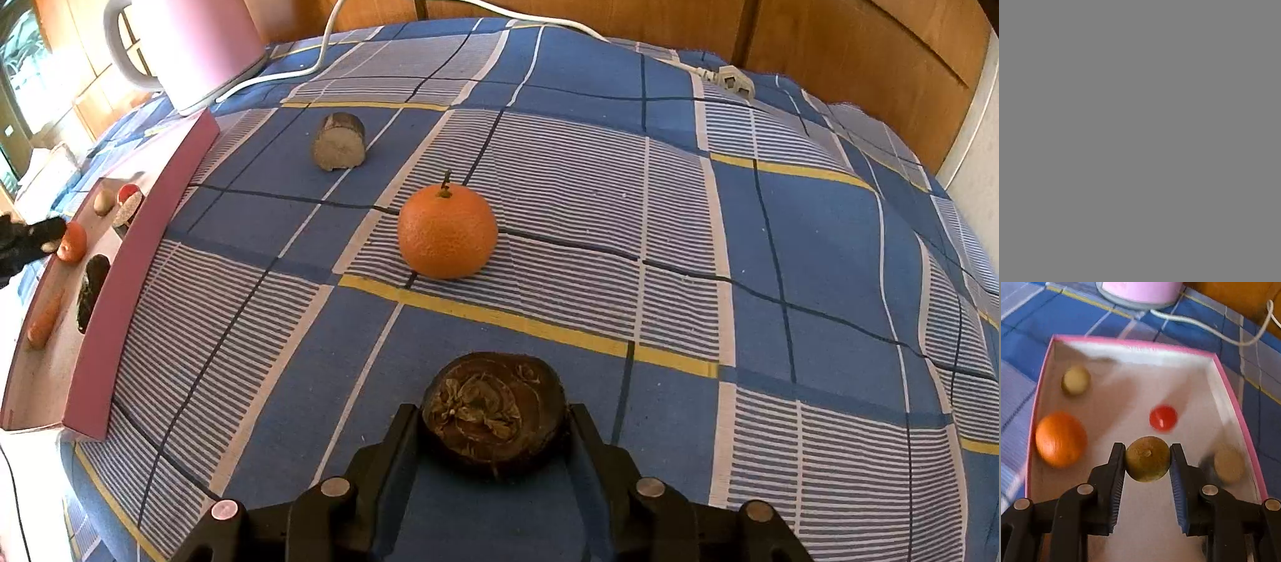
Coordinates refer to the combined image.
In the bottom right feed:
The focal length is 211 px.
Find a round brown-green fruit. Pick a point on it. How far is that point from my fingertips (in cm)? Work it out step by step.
Where the fingertips would meet: at (1145, 448), depth ~ 13.1 cm
Round brown-green fruit: at (1148, 458), depth ~ 10.1 cm
Ahead = object depth - fingertip depth = 10.1 - 13.1 = -3.0 cm
Right of the fingertips ~ 0.1 cm
Down from the fingertips ~ -0.3 cm
Total distance = sqrt(ahead**2 + right**2 + down**2) = sqrt((-3.0)**2 + 0.1**2 + (-0.3)**2) = 3.0 cm
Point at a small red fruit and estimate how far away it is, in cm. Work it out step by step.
Pixel: (1163, 417)
Edges: (1153, 408), (1173, 428)
Span in pixels = sqrt((1173 - 1153)**2 + (428 - 408)**2) = 28 px
True span ~ 2.5 cm
Depth = focal length * true span / span in pixels = 211 * 2.5 / 28 = 18.8 cm
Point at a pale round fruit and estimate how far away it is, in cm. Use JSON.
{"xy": [1076, 380], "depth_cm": 17.7}
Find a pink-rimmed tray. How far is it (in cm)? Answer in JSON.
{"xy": [1134, 345], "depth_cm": 21.7}
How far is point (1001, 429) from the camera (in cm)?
15.1
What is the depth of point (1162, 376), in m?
0.234
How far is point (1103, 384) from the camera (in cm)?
20.7
